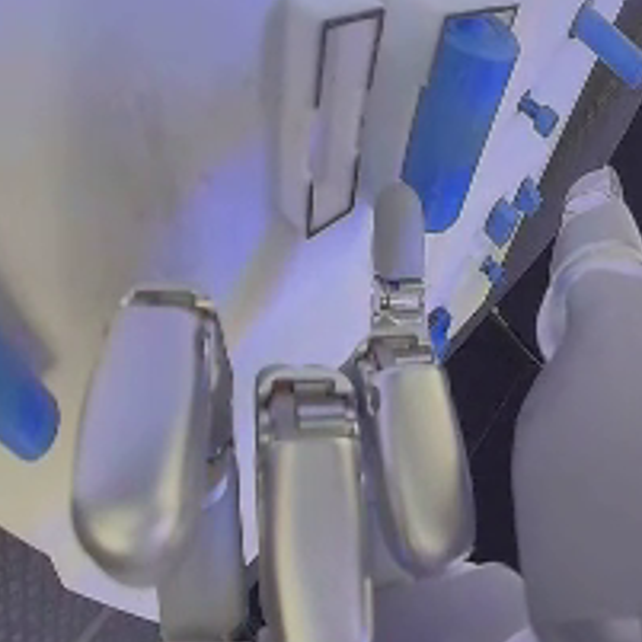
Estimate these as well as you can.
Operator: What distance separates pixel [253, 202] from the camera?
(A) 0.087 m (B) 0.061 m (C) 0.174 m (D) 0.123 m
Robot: D
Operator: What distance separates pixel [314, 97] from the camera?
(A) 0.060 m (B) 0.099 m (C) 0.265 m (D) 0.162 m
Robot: B
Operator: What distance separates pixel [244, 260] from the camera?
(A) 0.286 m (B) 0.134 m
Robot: B
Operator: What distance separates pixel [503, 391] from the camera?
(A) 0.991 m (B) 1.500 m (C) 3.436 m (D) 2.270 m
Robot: A
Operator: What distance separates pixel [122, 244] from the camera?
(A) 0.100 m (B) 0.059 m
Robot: A
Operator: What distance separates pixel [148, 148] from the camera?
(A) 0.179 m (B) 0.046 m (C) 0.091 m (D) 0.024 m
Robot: C
